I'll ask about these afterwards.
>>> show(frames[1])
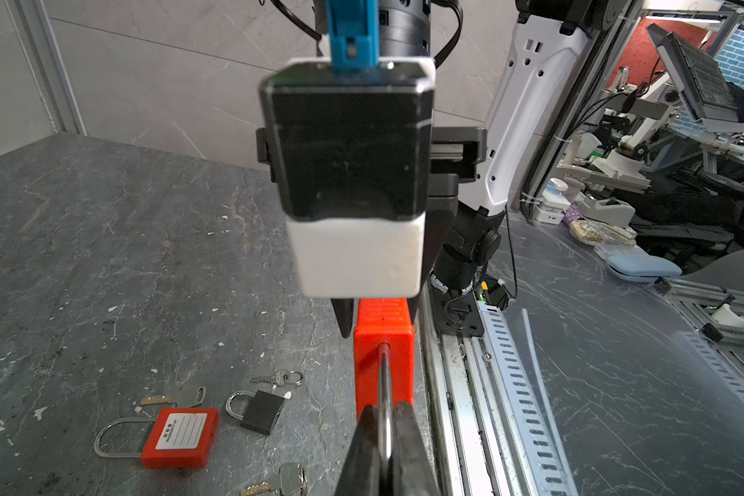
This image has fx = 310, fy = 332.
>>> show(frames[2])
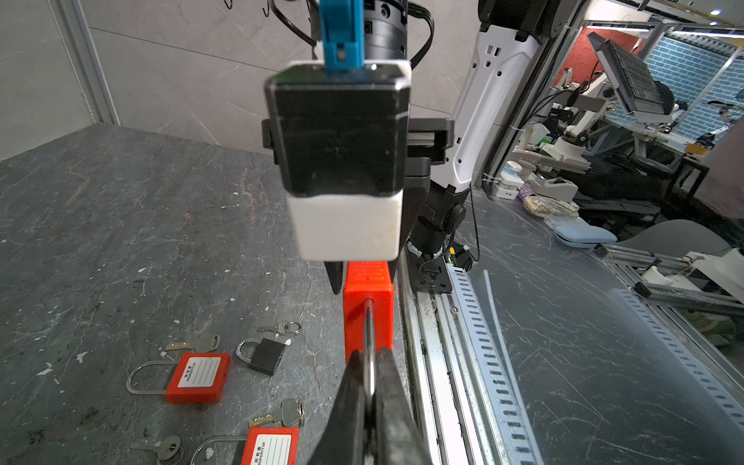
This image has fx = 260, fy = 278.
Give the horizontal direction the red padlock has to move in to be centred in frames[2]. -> right
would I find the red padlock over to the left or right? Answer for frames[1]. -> left
